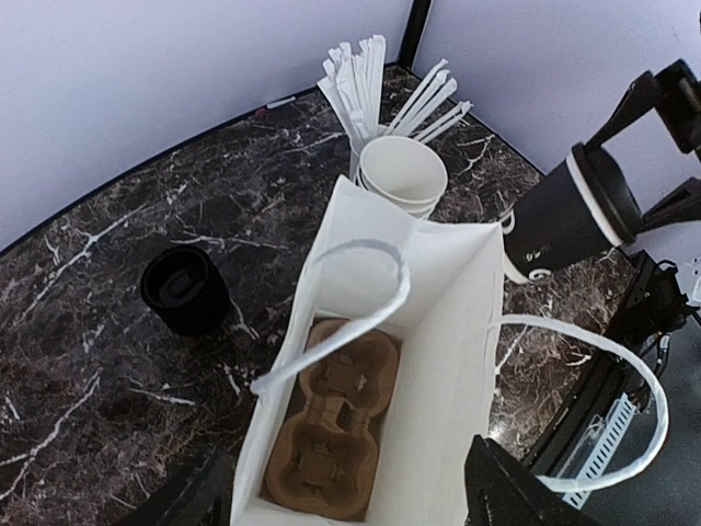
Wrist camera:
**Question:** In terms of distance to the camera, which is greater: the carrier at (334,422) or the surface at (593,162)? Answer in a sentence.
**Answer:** The carrier at (334,422) is further.

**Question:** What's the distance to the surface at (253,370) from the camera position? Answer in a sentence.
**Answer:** I'd say 42.4cm.

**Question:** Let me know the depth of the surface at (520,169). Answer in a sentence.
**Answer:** Its depth is about 67.7cm.

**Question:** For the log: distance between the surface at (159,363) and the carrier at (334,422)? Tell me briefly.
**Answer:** Just about 22.3cm.

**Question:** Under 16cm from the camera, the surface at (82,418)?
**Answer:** no

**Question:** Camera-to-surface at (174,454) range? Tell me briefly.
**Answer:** Looks like 36.0cm.

